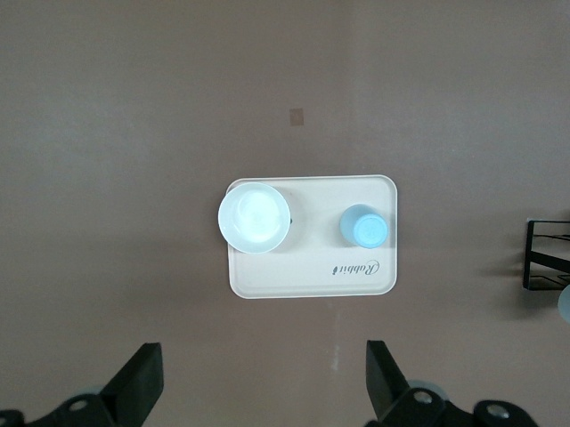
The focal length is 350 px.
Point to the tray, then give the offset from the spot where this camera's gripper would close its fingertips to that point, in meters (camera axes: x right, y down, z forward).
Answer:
(313, 275), offset (0.057, 0.045, 0.474)

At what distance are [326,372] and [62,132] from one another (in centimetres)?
65.4

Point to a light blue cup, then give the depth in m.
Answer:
(363, 225), 0.536 m

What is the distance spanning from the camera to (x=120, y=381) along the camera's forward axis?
4.63 inches

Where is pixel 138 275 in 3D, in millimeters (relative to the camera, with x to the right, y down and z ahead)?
(-276, 107, 636)

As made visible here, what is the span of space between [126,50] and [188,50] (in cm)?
10.7

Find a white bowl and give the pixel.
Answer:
(255, 218)

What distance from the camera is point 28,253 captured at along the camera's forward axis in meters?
0.631

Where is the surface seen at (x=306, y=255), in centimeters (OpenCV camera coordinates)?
(3.5, 7.0, 63.4)

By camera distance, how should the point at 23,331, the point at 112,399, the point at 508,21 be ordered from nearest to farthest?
1. the point at 112,399
2. the point at 508,21
3. the point at 23,331

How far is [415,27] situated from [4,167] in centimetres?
76.9

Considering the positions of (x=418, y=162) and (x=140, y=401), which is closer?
(x=140, y=401)

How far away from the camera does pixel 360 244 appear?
1.786ft

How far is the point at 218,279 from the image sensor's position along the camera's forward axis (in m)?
0.638

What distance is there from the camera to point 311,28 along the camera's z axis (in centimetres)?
59.1

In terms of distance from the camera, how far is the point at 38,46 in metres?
0.592

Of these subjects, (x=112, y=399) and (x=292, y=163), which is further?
(x=292, y=163)

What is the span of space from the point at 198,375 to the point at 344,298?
0.317 meters

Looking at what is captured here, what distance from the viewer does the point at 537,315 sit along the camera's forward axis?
65.0cm

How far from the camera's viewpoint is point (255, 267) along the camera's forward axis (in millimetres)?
635
